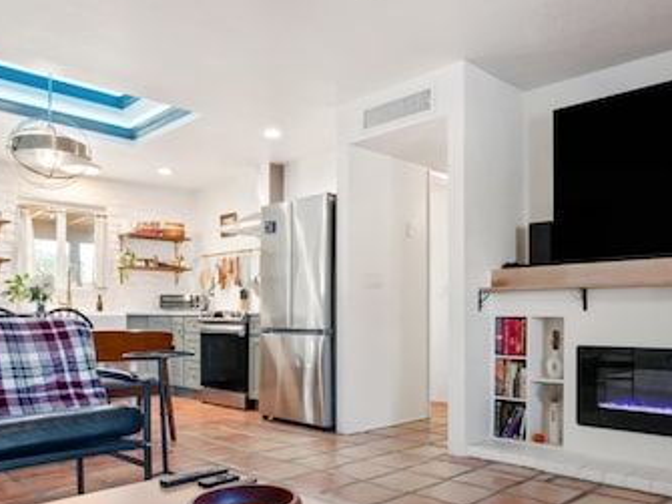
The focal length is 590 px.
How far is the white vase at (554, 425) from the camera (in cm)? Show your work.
Edge pixels: (555, 399), (554, 444)
Physical span ~ 29.0 cm
Span in pixels = sqrt((555 - 554)**2 + (444 - 399)**2) = 45 px
Distance = focal length * physical span / span in pixels = 590 * 29.0 / 45 = 380.2 cm
